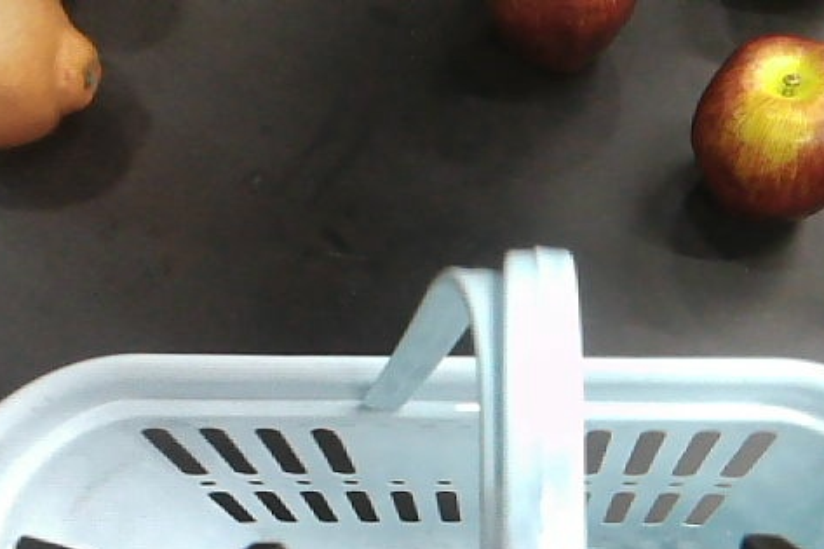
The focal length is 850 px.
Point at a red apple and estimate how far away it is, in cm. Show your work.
Location: (786, 114)
Edge pixels: (765, 216), (801, 36)
Size in the image = sqrt((801 - 765)^2 + (216 - 36)^2) = 184 px
True size ≈ 7.3 cm
Depth = focal length * true size / size in the image = 850 * 7.3 / 184 = 33.7 cm
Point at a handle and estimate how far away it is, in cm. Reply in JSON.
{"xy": [523, 312], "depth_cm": 11.8}
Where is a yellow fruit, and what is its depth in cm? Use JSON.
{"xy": [39, 65], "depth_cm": 38.0}
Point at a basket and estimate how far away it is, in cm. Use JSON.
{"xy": [136, 469], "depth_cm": 26.3}
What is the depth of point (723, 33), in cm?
46.5
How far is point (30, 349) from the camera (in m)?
0.414
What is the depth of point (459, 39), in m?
0.469
